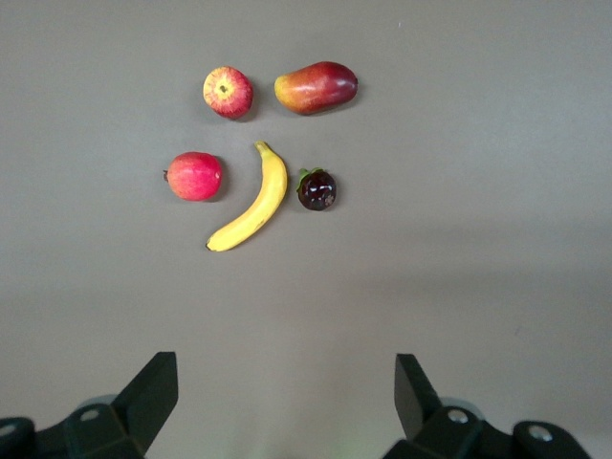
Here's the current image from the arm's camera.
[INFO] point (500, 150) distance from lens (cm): 57.5
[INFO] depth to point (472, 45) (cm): 55.6
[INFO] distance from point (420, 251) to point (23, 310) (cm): 69.8
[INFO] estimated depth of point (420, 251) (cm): 60.4
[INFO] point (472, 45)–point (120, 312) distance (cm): 72.2
